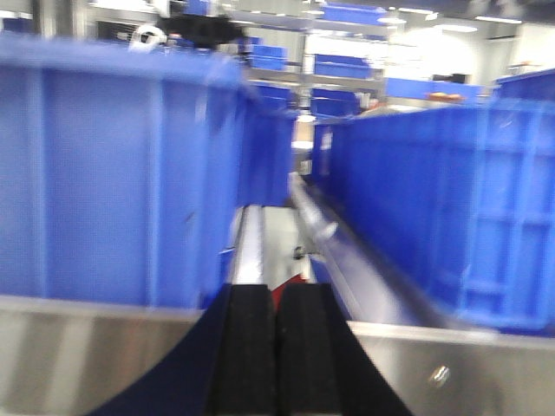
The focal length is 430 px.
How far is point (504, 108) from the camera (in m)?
0.30
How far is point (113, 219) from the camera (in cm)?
25.7
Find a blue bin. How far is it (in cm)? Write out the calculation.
Location: (120, 143)
Edge pixels: (104, 302), (124, 48)
Size in pixels = sqrt((124 - 104)**2 + (302 - 48)**2) = 255 px
Real size ~ 15.3 cm
Depth = focal length * real size / size in pixels = 430 * 15.3 / 255 = 25.8 cm
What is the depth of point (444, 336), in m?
0.27
